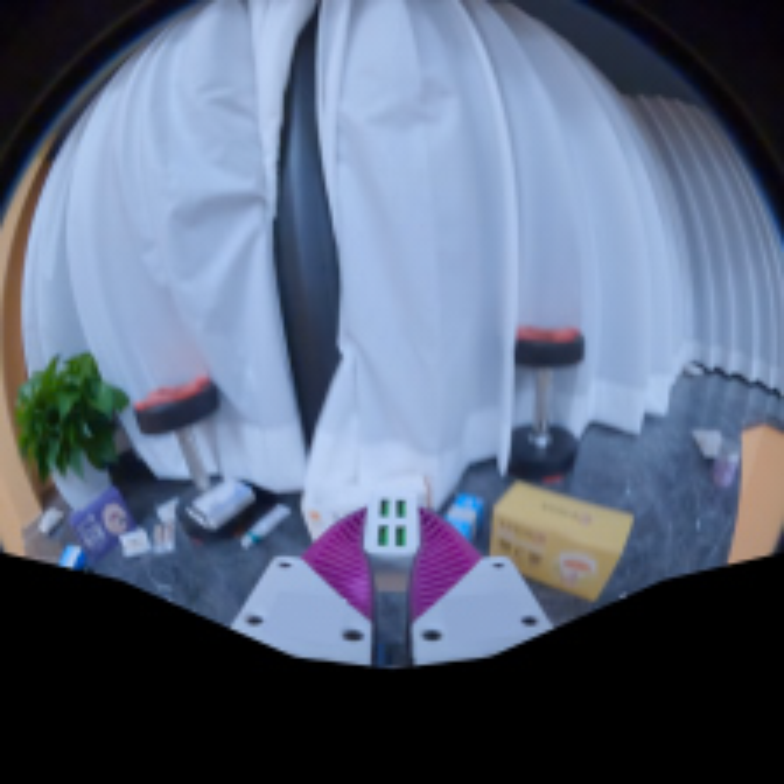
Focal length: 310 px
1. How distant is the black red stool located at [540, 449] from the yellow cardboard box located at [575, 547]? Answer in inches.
Somewhere around 11.7 inches.
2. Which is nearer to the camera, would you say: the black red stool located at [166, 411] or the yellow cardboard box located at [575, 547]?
The yellow cardboard box is in front.
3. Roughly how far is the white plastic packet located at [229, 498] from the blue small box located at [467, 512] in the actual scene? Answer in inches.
I get 15.1 inches.
